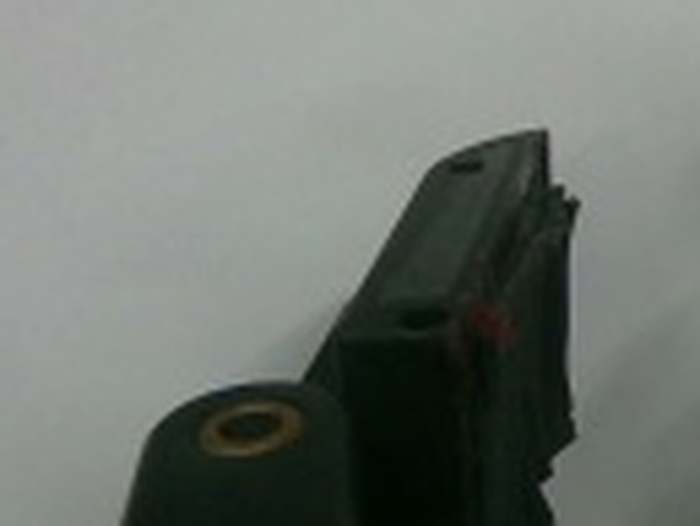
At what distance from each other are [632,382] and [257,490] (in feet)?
0.192

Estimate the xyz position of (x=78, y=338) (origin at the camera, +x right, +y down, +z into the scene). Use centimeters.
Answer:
(-2.6, 0.7, 13.1)

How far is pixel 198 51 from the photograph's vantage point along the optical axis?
14.7 centimetres

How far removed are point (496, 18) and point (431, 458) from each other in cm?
7.9

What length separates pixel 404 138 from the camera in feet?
0.440

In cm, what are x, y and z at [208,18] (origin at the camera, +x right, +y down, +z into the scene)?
(-1.6, -2.9, 14.9)

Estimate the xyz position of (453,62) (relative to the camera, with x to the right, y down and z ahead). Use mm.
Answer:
(12, -23, 138)

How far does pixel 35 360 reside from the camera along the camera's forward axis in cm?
13.1

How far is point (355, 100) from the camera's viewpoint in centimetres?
13.8

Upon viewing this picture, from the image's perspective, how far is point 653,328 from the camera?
116 millimetres

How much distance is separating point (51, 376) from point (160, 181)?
2.4 centimetres

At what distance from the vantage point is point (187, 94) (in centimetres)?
14.4

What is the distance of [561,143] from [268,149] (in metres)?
0.033

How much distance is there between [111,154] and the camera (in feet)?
0.466

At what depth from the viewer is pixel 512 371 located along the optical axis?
78 millimetres

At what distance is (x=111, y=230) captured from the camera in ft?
0.449
